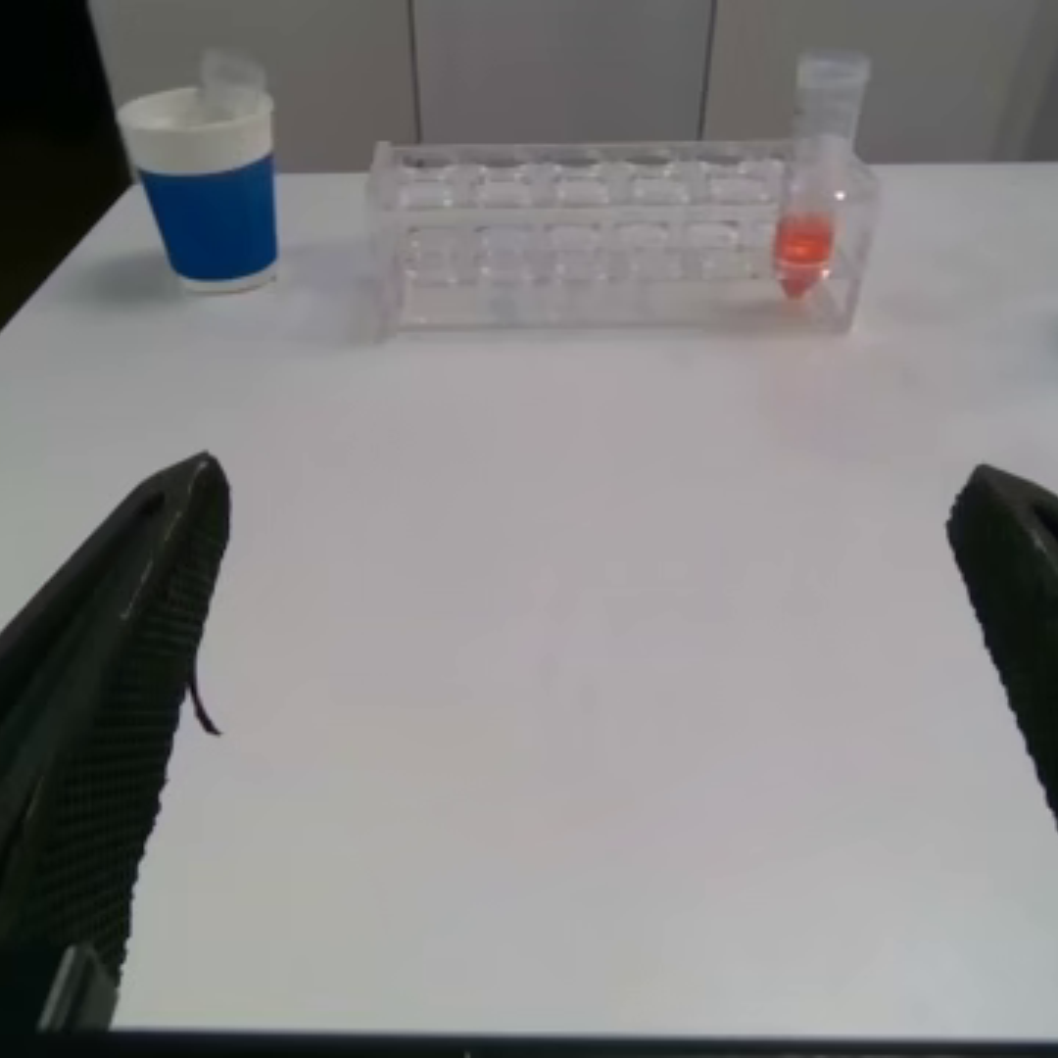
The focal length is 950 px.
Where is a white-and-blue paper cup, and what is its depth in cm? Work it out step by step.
Pixel: (201, 160)
Edge pixels: (194, 88), (202, 291)
Size in the image = √((202 - 194)² + (291 - 88)²) = 203 px
Actual size ≈ 10.8 cm
Distance = focal length × actual size / size in the image = 950 × 10.8 / 203 = 50.5 cm
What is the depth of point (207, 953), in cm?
23.5
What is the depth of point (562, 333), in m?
0.475
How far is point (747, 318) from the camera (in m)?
0.480
